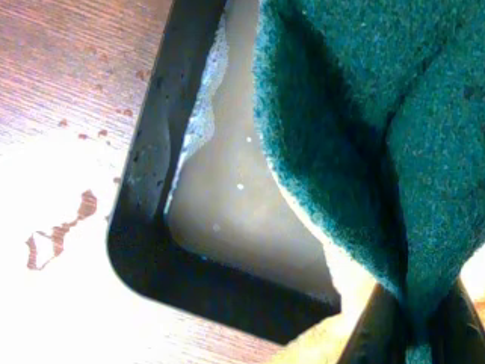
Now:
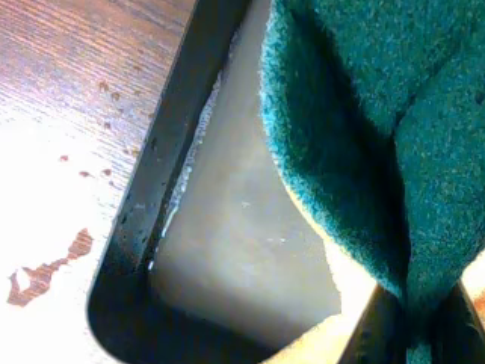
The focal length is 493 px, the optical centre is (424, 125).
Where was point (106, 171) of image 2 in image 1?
[102, 132]
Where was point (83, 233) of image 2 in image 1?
[88, 194]
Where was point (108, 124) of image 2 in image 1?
[99, 86]
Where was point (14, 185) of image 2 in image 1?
[21, 153]
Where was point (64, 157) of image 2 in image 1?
[63, 122]
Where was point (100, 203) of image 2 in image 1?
[101, 163]
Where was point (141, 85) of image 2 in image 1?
[125, 45]
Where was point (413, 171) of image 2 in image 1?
moved
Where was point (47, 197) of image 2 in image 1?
[52, 162]
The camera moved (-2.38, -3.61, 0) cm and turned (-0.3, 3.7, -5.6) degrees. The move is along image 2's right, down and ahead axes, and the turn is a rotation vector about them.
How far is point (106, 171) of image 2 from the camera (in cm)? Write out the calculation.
Same point in image 1: (102, 132)
Lens distortion: small
With the camera's turn undone = (102, 132) rotated by (0.3, -3.7, 5.6) degrees = (56, 95)
Parallax in y = 95 - 171 = -76 px
Pixels from centre = 95 - 125 = -30 px
Depth = (focal length * move down - pixels from centre * move ahead) / parallax = (493 * (-3.61) - (-30) * 0) / (-76) = (-1779.73 - 0) / (-76) = -1779.73 / (-76) = 23.4 cm
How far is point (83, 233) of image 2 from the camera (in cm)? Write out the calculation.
Same point in image 1: (88, 194)
Lens distortion: small
With the camera's turn undone = (88, 194) rotated by (0.3, -3.7, 5.6) degrees = (34, 158)
Parallax in y = 158 - 233 = -75 px
Pixels from centre = 158 - 125 = 33 px
Depth = (focal length * move down - pixels from centre * move ahead) / parallax = (493 * (-3.61) - 33 * 0) / (-75) = (-1779.73 - 0) / (-75) = -1779.73 / (-75) = 23.7 cm
